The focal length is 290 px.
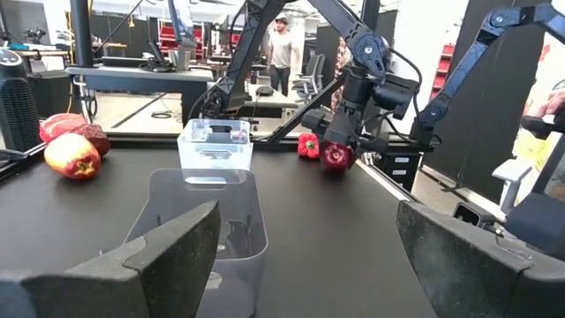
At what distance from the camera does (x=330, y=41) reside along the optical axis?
14.901 ft

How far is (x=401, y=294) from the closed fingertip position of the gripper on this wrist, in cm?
28.6

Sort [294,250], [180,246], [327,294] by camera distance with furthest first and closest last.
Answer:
[294,250]
[327,294]
[180,246]

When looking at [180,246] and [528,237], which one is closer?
[180,246]

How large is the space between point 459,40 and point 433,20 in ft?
1.63

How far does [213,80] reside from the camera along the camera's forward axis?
101.3 cm

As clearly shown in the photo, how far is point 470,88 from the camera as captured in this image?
257.8 centimetres

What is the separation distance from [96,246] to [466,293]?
409 millimetres

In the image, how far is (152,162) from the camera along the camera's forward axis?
2.063 ft

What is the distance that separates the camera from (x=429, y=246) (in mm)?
86

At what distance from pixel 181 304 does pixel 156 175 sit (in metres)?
0.33

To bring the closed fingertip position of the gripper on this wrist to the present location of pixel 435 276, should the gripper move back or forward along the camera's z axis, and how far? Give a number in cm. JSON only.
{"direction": "back", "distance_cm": 2.6}

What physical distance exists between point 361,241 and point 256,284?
0.677 feet

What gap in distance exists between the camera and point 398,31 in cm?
348.7

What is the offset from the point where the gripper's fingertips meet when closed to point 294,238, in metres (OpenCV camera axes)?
(0.004, 0.091, 0.305)

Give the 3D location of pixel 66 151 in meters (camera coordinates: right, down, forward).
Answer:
(-0.381, -0.019, 0.493)

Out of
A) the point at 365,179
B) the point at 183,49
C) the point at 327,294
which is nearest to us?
the point at 327,294

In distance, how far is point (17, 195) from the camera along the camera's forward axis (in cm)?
45.3

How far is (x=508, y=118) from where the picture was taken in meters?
2.27

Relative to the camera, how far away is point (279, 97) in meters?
1.23

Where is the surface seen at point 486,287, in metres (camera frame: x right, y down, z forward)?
(0.047, 0.029, 0.065)

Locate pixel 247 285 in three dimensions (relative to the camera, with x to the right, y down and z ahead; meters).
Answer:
(-0.034, 0.111, 0.256)

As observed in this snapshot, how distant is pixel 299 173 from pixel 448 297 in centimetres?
55.6

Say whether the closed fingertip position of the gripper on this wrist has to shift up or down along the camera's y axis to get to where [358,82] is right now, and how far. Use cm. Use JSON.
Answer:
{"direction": "up", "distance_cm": 16.8}

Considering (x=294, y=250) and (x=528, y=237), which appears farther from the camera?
(x=528, y=237)

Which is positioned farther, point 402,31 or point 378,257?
point 402,31

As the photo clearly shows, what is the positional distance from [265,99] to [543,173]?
1.43 m
